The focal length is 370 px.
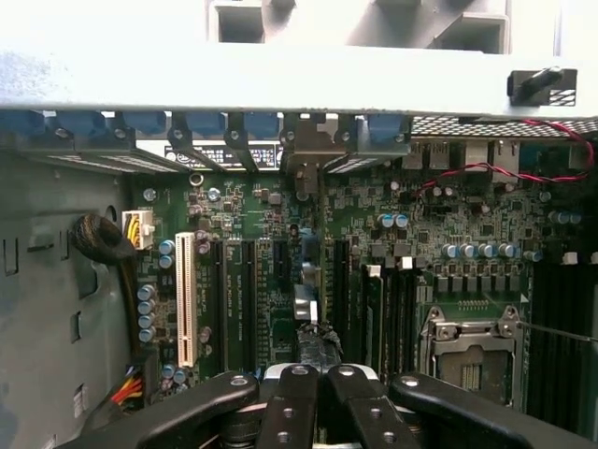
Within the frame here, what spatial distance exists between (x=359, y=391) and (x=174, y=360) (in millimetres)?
191

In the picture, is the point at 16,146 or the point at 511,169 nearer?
the point at 16,146

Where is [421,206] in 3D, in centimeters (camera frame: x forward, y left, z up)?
(25.5, -8.6, 1.6)

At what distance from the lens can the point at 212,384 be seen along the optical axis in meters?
0.098

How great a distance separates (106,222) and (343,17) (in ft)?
0.685

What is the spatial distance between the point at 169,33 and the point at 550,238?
0.306 meters

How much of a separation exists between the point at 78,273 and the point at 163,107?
13.9 centimetres

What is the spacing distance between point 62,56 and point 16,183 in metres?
0.081

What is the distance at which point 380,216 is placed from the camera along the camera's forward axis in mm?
253

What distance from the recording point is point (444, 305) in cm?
26.2

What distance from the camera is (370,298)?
0.245m

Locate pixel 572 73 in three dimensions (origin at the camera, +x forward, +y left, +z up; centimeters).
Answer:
(10.0, -7.6, 4.3)

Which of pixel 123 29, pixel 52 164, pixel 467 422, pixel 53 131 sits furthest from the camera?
pixel 123 29

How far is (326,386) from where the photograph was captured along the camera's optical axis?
110 millimetres

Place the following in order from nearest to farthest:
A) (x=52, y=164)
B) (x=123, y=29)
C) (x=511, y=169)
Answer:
(x=52, y=164) < (x=511, y=169) < (x=123, y=29)

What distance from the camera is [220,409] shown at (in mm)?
90

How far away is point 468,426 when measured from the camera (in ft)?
0.279

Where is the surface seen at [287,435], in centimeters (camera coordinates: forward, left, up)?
(7.5, 0.2, -4.2)

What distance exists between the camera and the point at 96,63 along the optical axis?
0.093 metres

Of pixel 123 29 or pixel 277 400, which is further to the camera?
pixel 123 29

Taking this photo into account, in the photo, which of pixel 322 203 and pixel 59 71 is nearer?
pixel 59 71

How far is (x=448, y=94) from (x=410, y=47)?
193 mm

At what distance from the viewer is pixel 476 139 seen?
221mm
